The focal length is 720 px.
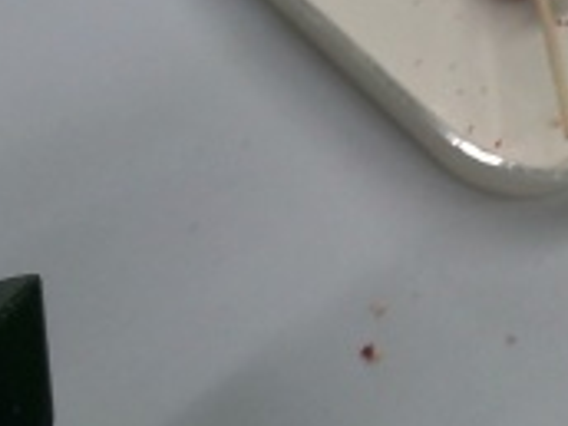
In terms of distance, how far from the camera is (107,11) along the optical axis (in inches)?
7.84

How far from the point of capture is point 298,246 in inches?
6.44

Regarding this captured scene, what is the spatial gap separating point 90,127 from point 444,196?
0.288 ft

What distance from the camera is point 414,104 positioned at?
0.17m

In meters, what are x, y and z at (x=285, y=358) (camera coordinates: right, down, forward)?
(0.000, 0.030, 0.148)

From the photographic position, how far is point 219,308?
153 millimetres

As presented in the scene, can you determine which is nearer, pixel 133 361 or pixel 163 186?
pixel 133 361

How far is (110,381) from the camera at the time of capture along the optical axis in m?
0.14

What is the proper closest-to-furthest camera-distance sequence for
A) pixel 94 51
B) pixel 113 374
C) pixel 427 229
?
pixel 113 374
pixel 427 229
pixel 94 51

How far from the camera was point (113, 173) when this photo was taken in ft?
0.56

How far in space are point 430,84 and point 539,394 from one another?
83 millimetres

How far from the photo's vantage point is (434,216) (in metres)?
0.17

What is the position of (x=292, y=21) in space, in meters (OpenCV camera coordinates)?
(0.002, -0.051, 0.196)

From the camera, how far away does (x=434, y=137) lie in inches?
6.56

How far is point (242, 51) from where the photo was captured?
7.68 inches

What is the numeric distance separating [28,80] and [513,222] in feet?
0.41

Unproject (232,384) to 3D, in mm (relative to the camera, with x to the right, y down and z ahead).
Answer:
(-11, 35, 144)

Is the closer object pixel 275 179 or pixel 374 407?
pixel 374 407

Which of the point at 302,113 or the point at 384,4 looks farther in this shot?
the point at 384,4

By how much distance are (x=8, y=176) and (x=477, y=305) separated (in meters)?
0.11

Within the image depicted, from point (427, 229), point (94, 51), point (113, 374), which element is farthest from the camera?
point (94, 51)

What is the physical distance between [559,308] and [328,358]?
0.177ft

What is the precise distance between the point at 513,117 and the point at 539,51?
2.6cm
